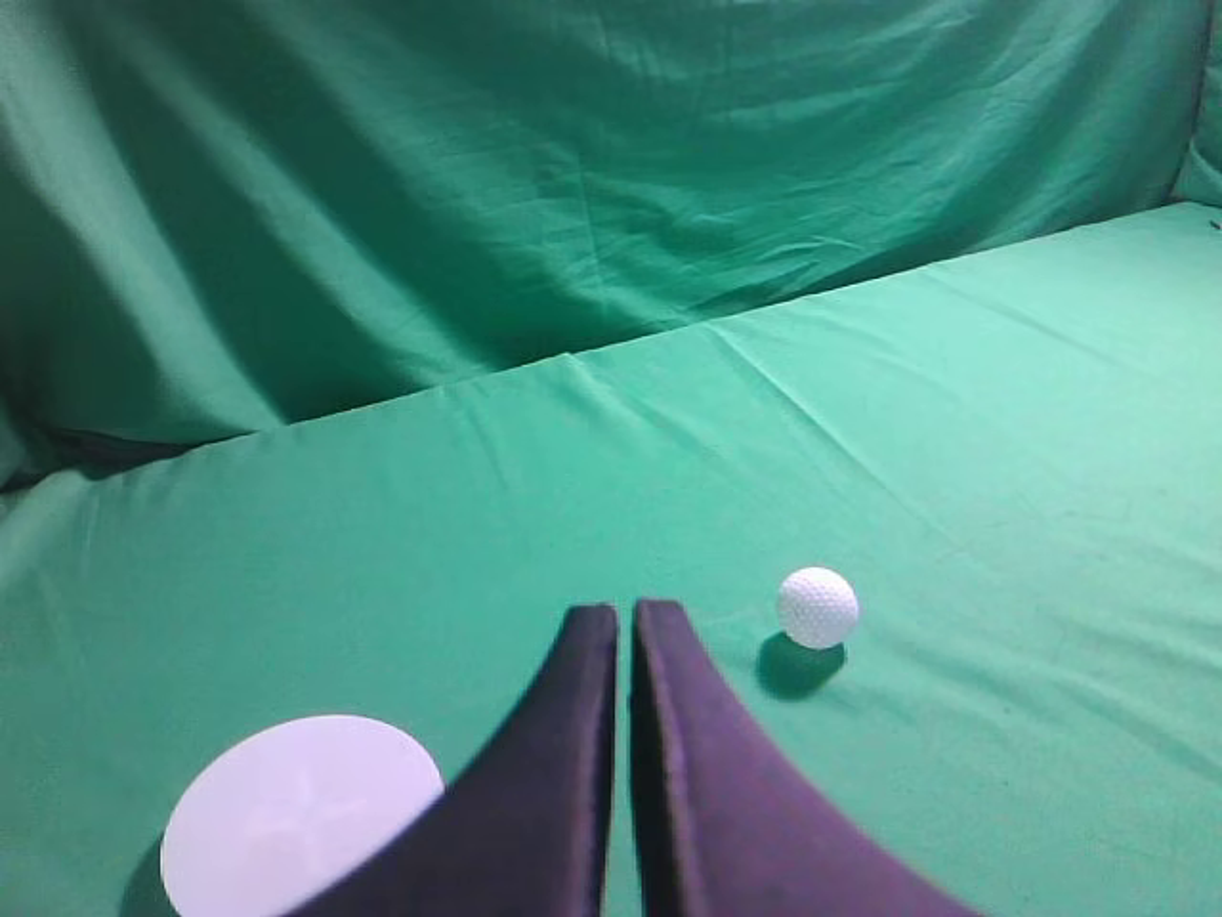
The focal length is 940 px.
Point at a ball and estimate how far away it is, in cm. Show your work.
Pixel: (816, 606)
Opposite edges: (778, 608), (858, 608)
Span in the image = 858 - 778 = 80 px
Real span ~ 3.9 cm
Depth = focal length * real span / span in the image = 940 * 3.9 / 80 = 45.8 cm
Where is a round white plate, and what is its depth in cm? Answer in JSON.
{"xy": [308, 797], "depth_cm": 42.6}
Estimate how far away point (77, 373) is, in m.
0.684
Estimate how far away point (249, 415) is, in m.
0.760
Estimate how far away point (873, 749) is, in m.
0.424
